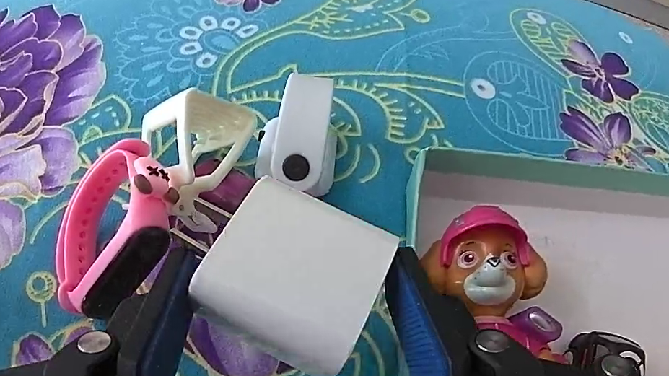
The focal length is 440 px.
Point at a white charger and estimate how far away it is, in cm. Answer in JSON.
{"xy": [295, 271], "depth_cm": 10.5}
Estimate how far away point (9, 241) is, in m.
0.166
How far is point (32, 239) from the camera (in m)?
0.168
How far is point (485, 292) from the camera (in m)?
0.129
